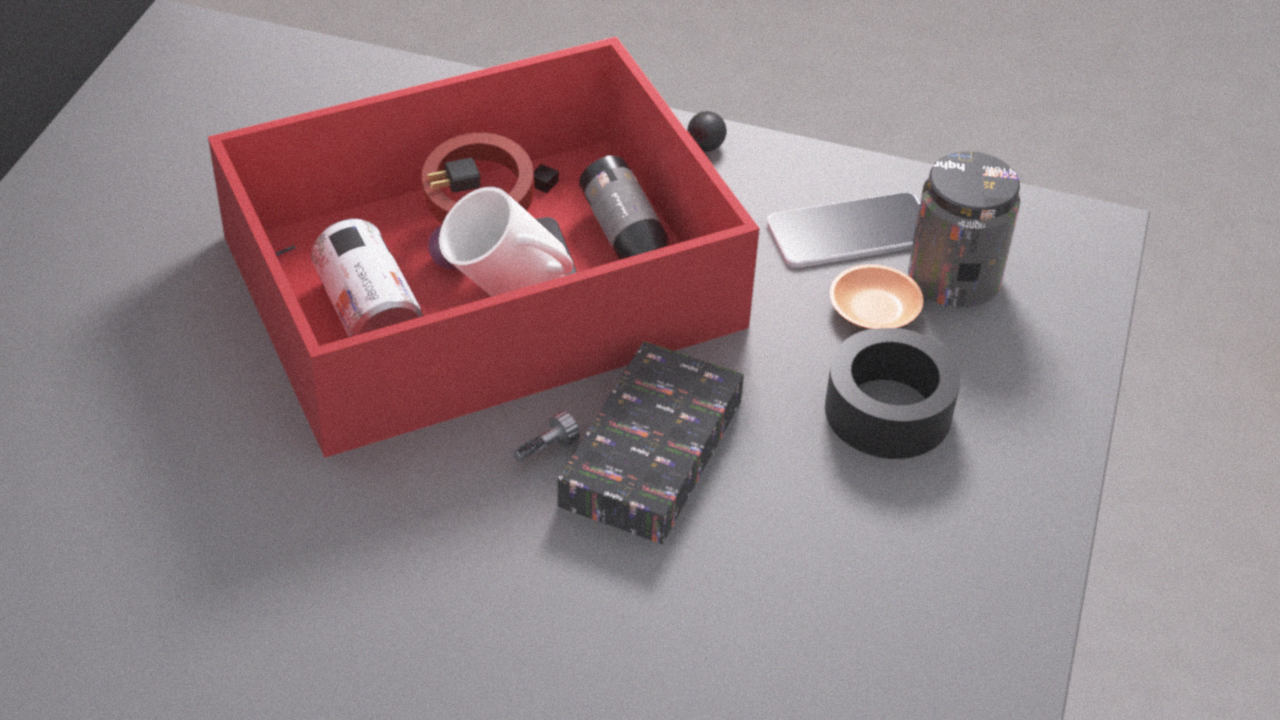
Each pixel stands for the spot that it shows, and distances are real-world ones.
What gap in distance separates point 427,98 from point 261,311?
25.3 centimetres

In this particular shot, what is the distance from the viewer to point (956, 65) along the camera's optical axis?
3.578 metres

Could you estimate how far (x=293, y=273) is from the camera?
172.4 centimetres

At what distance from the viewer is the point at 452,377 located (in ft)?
5.158

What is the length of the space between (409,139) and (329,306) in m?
0.185

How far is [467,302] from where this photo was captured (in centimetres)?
170.4

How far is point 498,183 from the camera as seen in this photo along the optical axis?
5.980ft

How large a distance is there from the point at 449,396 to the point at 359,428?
0.080 metres

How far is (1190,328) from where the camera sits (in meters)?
3.091

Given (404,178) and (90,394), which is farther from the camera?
(404,178)

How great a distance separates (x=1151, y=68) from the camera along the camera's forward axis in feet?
11.786

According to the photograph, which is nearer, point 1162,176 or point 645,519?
point 645,519

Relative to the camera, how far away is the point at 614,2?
368.6cm

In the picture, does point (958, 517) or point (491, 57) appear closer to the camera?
point (958, 517)

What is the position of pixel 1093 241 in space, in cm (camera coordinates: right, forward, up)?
(43.4, 179.7, 11.3)

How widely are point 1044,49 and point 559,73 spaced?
6.734 feet

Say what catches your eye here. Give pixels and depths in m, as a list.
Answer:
- jar [964, 229]: 1.652 m
- bolt [557, 432]: 1.574 m

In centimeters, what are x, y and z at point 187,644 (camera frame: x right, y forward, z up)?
(-34.6, 143.4, -21.7)
